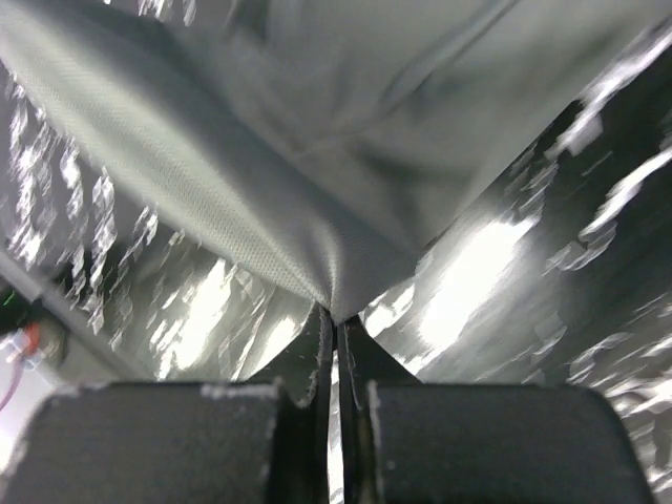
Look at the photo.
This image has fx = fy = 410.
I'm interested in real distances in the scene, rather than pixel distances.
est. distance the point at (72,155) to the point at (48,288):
204 millimeters
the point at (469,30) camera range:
224 millimeters
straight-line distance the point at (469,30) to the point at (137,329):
431 millimeters
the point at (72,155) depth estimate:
422 millimeters
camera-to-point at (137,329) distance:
457 millimeters
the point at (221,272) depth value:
369 millimeters
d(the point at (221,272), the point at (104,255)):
170 millimeters
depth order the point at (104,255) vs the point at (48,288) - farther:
the point at (48,288)
